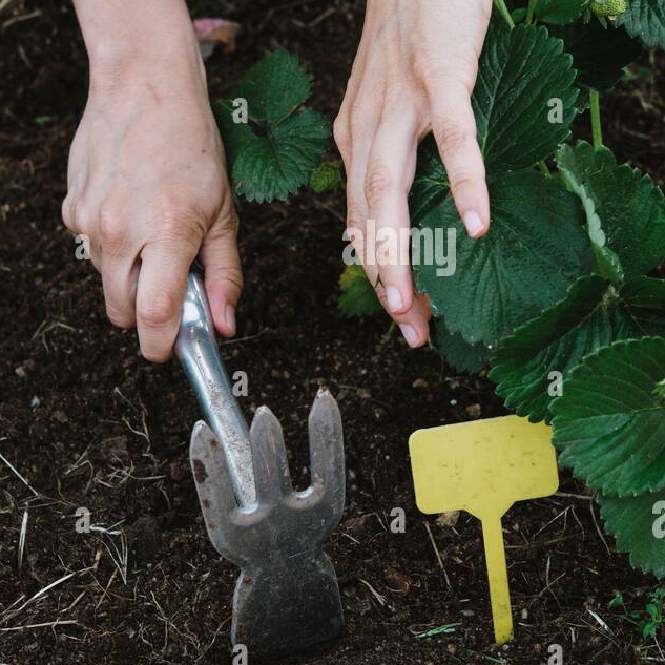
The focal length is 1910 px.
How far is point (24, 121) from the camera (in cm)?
103.0
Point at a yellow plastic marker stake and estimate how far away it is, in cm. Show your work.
Pixel: (485, 484)
Endpoints: (475, 421), (507, 640)
Apparent size = √((507 − 475)² + (640 − 421)²) = 221 px
Actual size ≈ 8.9 cm
Depth = focal length × actual size ÷ apparent size = 1910 × 8.9 ÷ 221 = 76.9 cm
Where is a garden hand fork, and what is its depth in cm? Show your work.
Pixel: (264, 499)
Endpoints: (193, 270), (308, 647)
Apparent size = √((308 − 193)² + (647 − 270)²) = 394 px
Actual size ≈ 15.8 cm
Depth = focal length × actual size ÷ apparent size = 1910 × 15.8 ÷ 394 = 76.6 cm
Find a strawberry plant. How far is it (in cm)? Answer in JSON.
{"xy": [635, 257], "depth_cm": 75.2}
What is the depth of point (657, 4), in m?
0.803
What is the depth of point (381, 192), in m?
0.742
